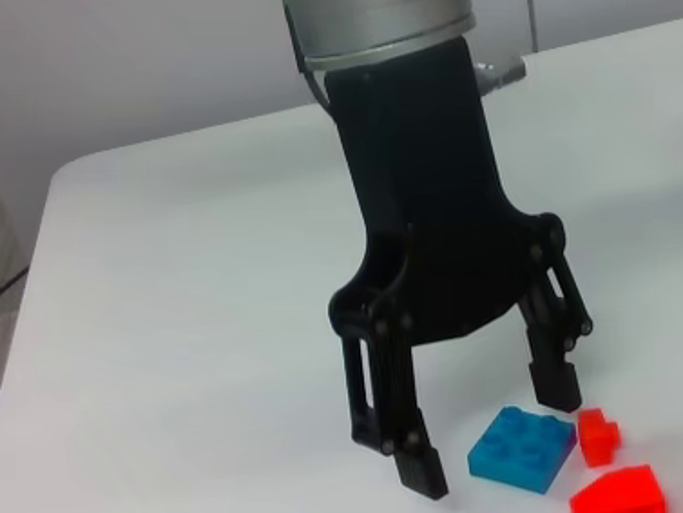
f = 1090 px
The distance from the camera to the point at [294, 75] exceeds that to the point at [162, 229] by 132mm.
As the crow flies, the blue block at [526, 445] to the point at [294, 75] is 426mm.
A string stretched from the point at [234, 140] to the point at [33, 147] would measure 156mm.
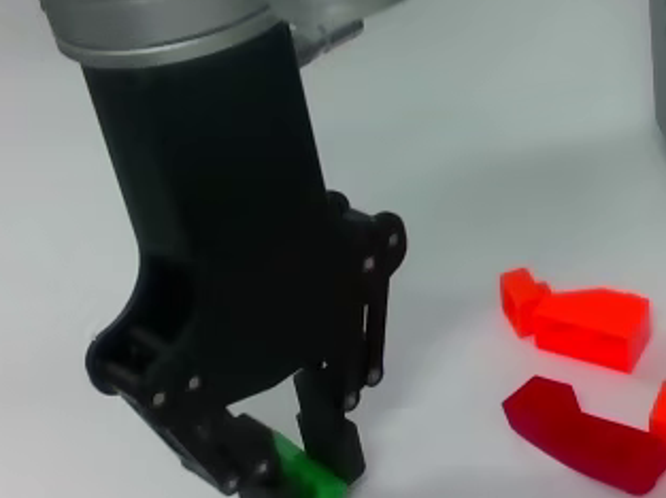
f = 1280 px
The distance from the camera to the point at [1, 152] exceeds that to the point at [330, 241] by 249mm.
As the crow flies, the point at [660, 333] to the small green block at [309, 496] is 125mm.
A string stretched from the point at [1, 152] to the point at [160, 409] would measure 283mm.
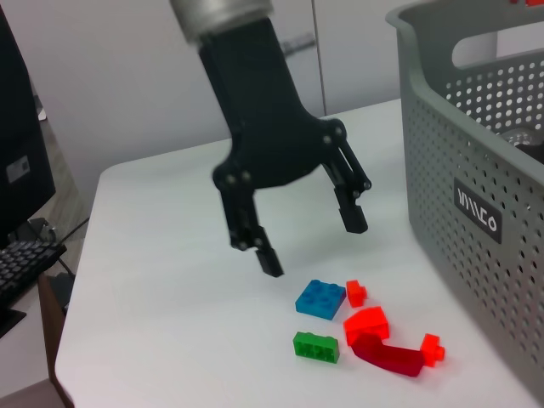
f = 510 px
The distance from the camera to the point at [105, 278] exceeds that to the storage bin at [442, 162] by 149mm.
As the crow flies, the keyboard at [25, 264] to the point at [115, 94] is 360mm.
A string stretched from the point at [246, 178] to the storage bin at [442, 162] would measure 136mm.
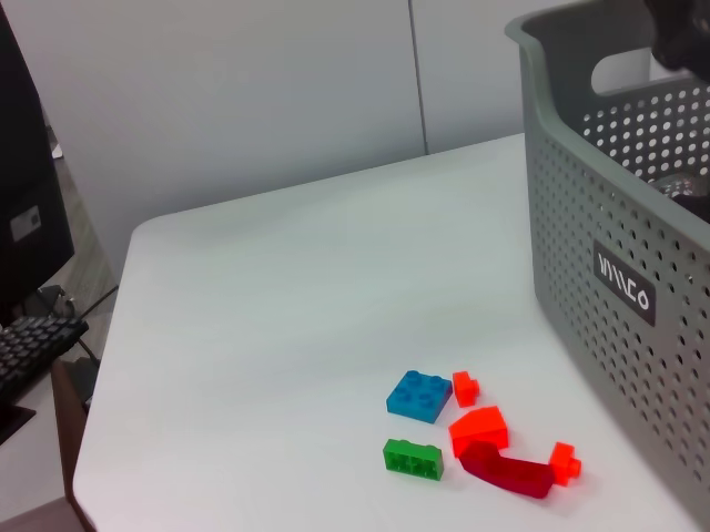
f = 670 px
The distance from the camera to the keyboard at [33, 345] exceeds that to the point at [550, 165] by 512mm.
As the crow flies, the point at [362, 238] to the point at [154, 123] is 282mm.
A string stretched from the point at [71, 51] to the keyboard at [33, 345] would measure 408mm.
